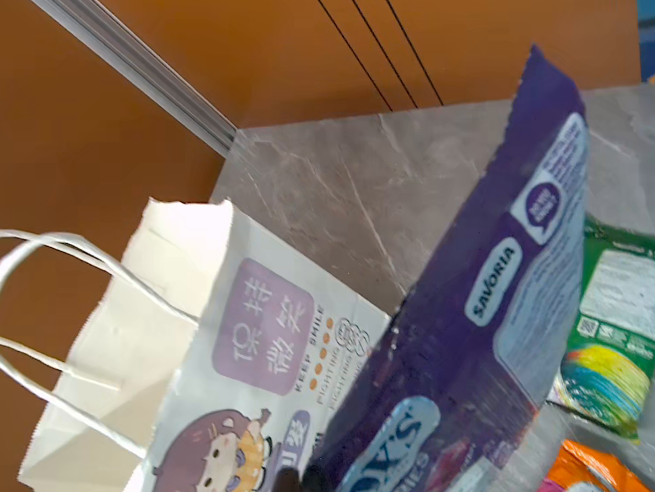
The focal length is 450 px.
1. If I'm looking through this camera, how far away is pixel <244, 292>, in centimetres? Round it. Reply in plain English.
Measured from the camera, pixel <244, 292> is 28cm away.
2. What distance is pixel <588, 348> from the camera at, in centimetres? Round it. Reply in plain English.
The distance from the camera to pixel <588, 348> comes out to 37cm.
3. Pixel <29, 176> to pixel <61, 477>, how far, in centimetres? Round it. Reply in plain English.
Measured point to point, pixel <29, 176> and pixel <61, 477> are 44cm apart.
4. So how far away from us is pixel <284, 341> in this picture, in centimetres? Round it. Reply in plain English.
Pixel <284, 341> has a depth from the camera of 31cm.
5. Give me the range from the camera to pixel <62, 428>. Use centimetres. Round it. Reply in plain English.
The distance from the camera to pixel <62, 428> is 32cm.
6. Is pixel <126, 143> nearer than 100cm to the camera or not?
yes
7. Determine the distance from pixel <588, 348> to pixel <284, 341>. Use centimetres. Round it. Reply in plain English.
The real-world distance between pixel <588, 348> and pixel <284, 341> is approximately 24cm.
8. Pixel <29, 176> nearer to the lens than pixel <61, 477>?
no
